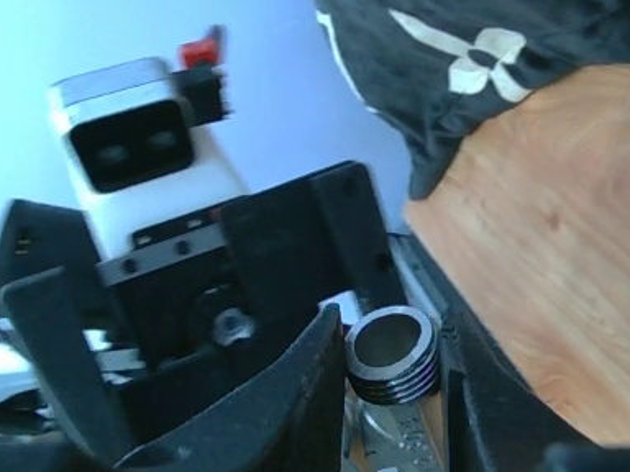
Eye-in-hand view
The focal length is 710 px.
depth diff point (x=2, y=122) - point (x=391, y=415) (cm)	66.4
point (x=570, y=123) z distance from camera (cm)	49.8
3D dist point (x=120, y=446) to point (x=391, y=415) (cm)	12.8
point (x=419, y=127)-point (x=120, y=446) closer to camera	point (x=120, y=446)
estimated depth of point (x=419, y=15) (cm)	51.7
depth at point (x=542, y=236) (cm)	51.3
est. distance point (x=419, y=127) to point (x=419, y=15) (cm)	19.7
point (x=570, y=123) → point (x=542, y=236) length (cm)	8.7
